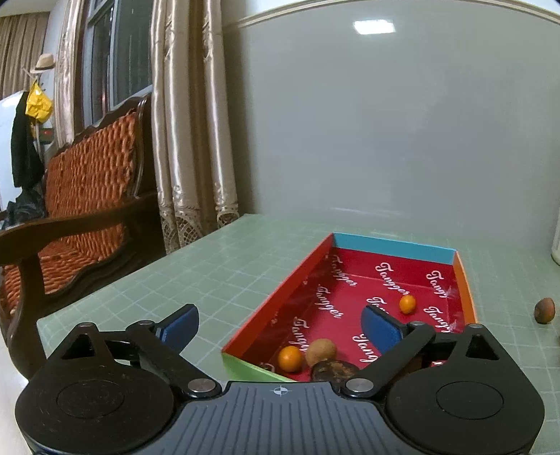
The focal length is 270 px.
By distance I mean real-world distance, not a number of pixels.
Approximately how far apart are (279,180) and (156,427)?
653 mm

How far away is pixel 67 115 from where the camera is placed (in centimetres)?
126.2

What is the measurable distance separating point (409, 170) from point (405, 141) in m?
0.062

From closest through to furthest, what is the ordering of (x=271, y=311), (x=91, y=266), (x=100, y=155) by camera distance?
(x=271, y=311), (x=91, y=266), (x=100, y=155)

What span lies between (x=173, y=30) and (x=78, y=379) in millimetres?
742

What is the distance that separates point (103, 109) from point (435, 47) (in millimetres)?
1916

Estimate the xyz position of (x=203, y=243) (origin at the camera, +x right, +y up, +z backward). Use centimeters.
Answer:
(-14.4, -3.0, -49.4)

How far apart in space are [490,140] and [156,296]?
63.9 centimetres

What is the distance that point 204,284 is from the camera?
0.353 metres

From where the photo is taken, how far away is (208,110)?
0.619 m

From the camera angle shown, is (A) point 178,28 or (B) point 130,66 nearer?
(A) point 178,28

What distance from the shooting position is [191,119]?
2.006 feet

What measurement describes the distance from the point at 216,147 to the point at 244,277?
399mm

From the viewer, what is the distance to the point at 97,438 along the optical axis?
1.24 inches

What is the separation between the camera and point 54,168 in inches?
50.44

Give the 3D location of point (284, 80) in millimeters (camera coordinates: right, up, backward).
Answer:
(11, 356, -584)

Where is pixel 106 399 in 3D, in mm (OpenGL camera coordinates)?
(-42, -40, -44)

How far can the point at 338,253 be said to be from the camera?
0.350m

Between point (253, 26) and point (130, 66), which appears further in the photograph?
point (130, 66)

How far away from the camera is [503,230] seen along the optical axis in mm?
417

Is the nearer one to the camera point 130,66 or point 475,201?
point 475,201

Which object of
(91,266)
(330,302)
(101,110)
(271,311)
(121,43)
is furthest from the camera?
(101,110)

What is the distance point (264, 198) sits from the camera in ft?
2.330
